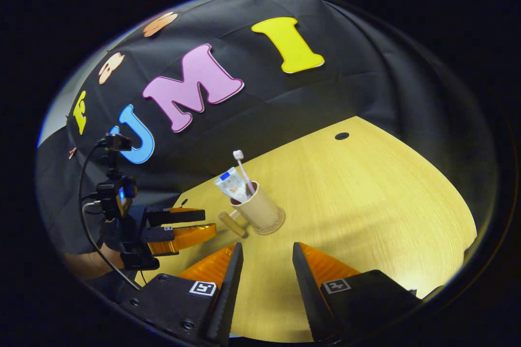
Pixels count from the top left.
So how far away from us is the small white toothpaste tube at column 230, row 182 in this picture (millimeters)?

290 millimeters.

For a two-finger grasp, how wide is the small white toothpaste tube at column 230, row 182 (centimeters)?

5.0 centimeters.

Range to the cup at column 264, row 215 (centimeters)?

31.3 centimeters.

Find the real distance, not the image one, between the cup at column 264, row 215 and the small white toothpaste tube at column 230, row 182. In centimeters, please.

10.4 centimeters.

